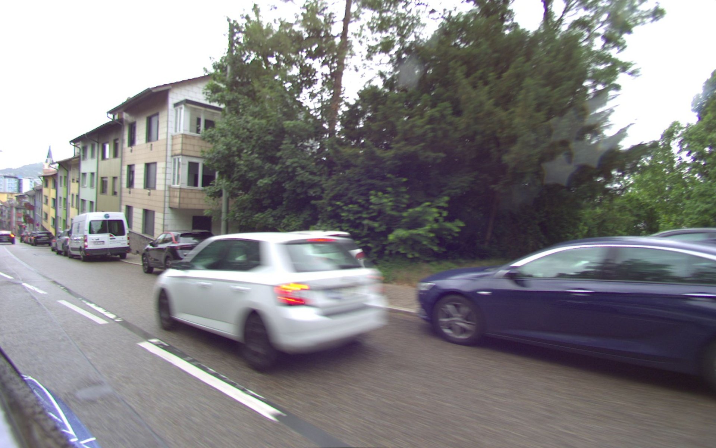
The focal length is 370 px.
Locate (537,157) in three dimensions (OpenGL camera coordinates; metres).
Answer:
(4.76, 1.64, -9.60)

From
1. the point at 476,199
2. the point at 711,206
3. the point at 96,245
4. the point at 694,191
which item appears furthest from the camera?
the point at 694,191

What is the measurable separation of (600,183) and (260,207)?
11566 mm

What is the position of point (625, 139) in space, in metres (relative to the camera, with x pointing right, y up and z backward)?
(7.19, 2.13, -9.78)

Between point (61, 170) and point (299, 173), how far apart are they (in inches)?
2062

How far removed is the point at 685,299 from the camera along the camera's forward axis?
347 cm

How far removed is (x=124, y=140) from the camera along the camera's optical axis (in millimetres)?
26286

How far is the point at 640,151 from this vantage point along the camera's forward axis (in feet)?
33.3

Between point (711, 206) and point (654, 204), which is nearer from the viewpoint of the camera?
point (711, 206)

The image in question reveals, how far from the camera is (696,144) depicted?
3086cm

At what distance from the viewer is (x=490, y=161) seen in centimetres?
1101

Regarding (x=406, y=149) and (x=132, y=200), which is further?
(x=132, y=200)

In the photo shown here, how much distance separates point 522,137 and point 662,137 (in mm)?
4384

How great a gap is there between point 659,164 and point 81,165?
45968mm

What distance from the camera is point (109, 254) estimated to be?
19.1m

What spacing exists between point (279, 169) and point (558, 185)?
9166 millimetres

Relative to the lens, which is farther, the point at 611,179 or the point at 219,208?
the point at 219,208

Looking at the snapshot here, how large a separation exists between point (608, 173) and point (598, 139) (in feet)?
7.29

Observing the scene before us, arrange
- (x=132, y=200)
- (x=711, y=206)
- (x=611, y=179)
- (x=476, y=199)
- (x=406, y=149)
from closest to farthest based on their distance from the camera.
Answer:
(x=406, y=149)
(x=611, y=179)
(x=476, y=199)
(x=132, y=200)
(x=711, y=206)

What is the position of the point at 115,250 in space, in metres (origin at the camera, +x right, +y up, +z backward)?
(-12.32, -1.42, -19.36)

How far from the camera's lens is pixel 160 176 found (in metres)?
20.5

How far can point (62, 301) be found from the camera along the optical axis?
7821 millimetres

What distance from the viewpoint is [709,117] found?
30904 mm
